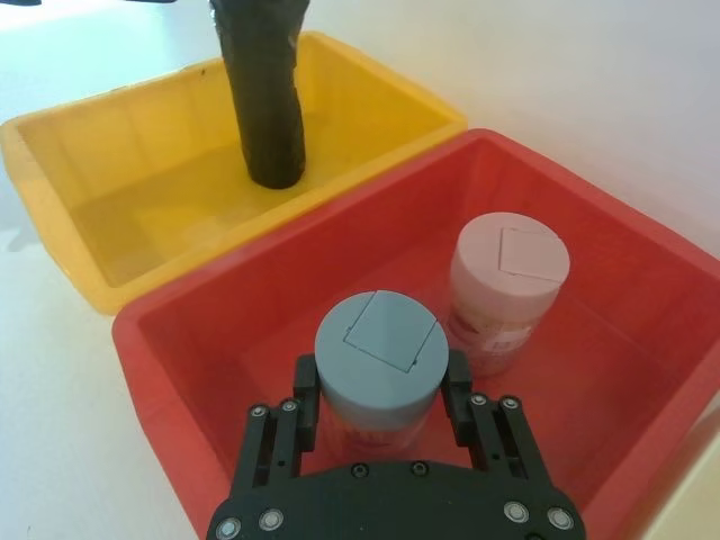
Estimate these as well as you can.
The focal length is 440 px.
the grey-capped jar near (378, 360) depth estimate: 147 millimetres.
pixel (325, 232) depth estimate: 223 millimetres.
pixel (509, 345) depth estimate: 196 millimetres.
the pink-capped jar near (505, 288) depth estimate: 165 millimetres.
pixel (583, 219) depth estimate: 230 millimetres.
